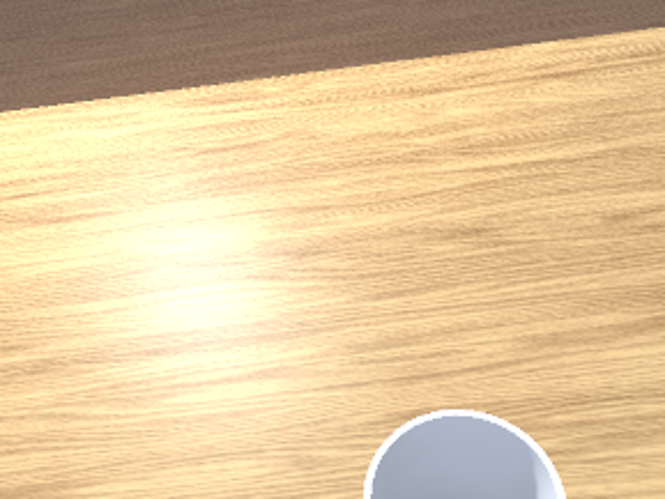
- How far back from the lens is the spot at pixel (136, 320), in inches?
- It's 18.3in away.
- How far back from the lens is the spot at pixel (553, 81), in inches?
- It's 24.2in away.
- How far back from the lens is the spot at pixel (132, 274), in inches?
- It's 19.6in away.
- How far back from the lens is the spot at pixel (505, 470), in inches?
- It's 11.3in away.
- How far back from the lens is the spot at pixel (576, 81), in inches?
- It's 24.0in away.
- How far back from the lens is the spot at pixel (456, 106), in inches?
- It's 23.8in away.
